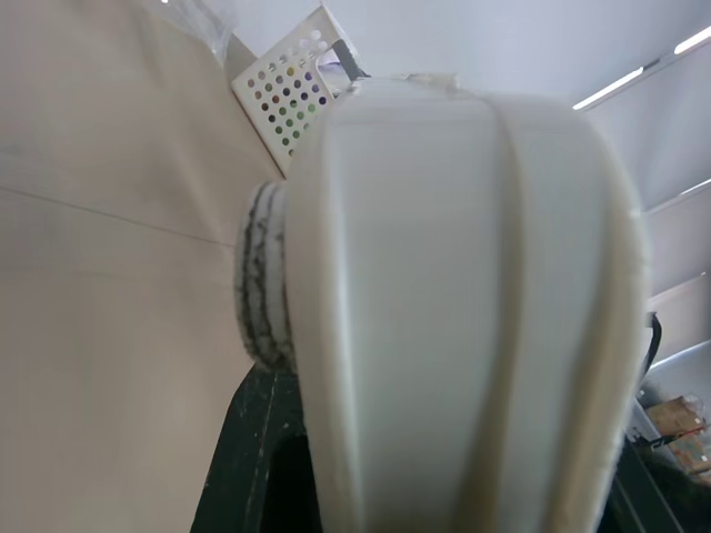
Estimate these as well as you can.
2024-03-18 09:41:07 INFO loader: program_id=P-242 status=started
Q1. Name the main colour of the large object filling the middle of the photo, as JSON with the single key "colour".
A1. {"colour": "white"}

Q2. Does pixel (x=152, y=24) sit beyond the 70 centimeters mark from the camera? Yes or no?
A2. no

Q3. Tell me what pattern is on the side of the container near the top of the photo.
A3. Rows of round holes

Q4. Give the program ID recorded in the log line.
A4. The program ID is P-242.

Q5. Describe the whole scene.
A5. A large, smooth off-white object with rounded edges fills the middle of the view, with a ridged round part sticking out from its left side. Behind it are a plain beige surface on the left and a white basket with holes near the top. Bright strip lights show at the upper right, and some brown boxes sit at the lower right.

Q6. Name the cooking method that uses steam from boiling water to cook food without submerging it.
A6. Steaming

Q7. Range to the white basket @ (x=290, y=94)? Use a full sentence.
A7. The photo places the white basket @ (x=290, y=94) at a depth of 51.1 centimeters.

